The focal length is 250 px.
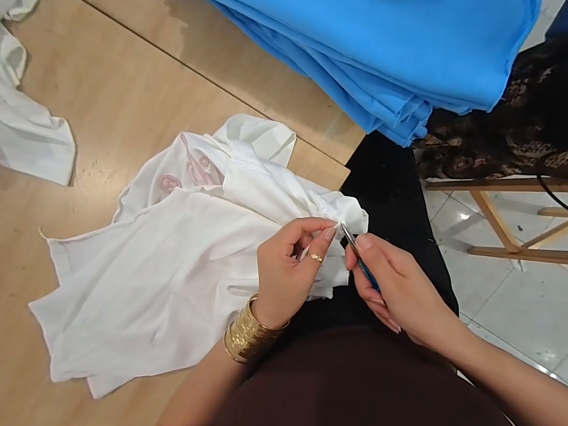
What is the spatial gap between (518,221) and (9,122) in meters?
1.57

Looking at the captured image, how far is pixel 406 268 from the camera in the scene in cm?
23.4

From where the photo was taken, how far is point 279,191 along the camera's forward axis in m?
0.30

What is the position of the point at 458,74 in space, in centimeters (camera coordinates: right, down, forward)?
(17.1, -13.6, 24.7)

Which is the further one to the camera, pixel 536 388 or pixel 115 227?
pixel 115 227

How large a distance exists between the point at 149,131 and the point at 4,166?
0.27 metres

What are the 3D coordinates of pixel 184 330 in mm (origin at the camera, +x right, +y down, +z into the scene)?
(-159, 187, 403)

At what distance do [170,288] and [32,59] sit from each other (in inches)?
17.50

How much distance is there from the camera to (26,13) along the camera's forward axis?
0.41 m

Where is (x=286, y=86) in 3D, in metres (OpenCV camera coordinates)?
(0.004, -0.191, 0.382)

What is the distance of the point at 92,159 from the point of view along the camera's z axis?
42.9 cm

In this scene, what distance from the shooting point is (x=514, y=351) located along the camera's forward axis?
1.11 m

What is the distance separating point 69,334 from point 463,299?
4.602ft

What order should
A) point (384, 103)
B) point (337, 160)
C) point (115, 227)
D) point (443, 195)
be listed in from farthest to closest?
1. point (443, 195)
2. point (115, 227)
3. point (337, 160)
4. point (384, 103)

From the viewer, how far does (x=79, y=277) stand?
445 mm

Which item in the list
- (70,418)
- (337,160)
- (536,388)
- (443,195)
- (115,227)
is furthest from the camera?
(443,195)

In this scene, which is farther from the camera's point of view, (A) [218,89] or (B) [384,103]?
(A) [218,89]

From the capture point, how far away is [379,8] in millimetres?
242

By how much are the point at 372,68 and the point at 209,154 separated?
0.688ft

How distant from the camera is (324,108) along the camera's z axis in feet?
1.25

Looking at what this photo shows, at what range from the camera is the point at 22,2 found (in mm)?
404

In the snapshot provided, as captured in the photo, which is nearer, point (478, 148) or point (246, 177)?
point (246, 177)

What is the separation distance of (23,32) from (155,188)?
1.144 ft
